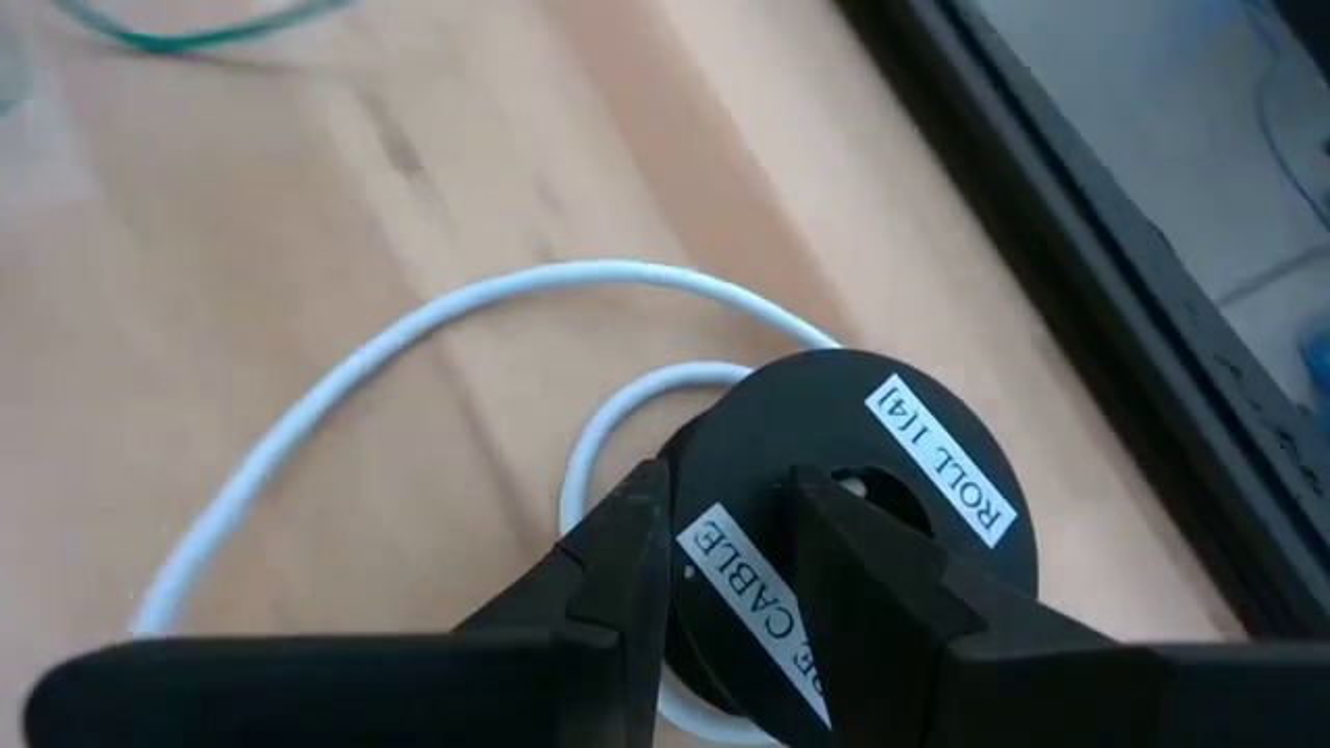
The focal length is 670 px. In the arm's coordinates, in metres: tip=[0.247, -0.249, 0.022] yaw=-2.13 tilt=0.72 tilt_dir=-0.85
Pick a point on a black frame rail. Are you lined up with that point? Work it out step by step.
Black frame rail: pixel (1227, 445)
Spot straight below the gripper: (733, 491)
Gap right in the picture ~ 0.127 m
Gap up in the picture ~ 0.017 m
Picture right, in the arm's axes = (cos(yaw), sin(yaw)) = (cos(-2.13), sin(-2.13)) = (-0.531, -0.848)
Picture up, in the arm's axes = (-sin(yaw), cos(yaw)) = (0.848, -0.531)
Move = gap right * picture right + gap up * picture up = 0.127 * (-0.531, -0.848) + 0.017 * (0.848, -0.531) = (-0.053, -0.117) m
Target = tip + move = (0.247, -0.249) + (-0.053, -0.117) = (0.194, -0.366) m
Length of the move = sqrt((-0.053)**2 + (-0.117)**2) = 0.128 m
Lined up (within 0.02 m)? 0.128 >= 0.02, so no
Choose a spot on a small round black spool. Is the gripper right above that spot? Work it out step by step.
Small round black spool: pixel (792, 418)
Spot straight below the gripper: (733, 491)
Gap right in the picture ~ 0.009 m
Gap up in the picture ~ 0.012 m
Picture right, in the arm's axes = (cos(yaw), sin(yaw)) = (cos(-2.13), sin(-2.13)) = (-0.531, -0.848)
Picture up, in the arm's axes = (-sin(yaw), cos(yaw)) = (0.848, -0.531)
Move = gap right * picture right + gap up * picture up = 0.009 * (-0.531, -0.848) + 0.012 * (0.848, -0.531) = (0.005, -0.014) m
Target = tip + move = (0.247, -0.249) + (0.005, -0.014) = (0.252, -0.263) m
Length of the move = sqrt(0.005**2 + (-0.014)**2) = 0.015 m
Lined up (within 0.02 m)? 0.015 < 0.02, so yes
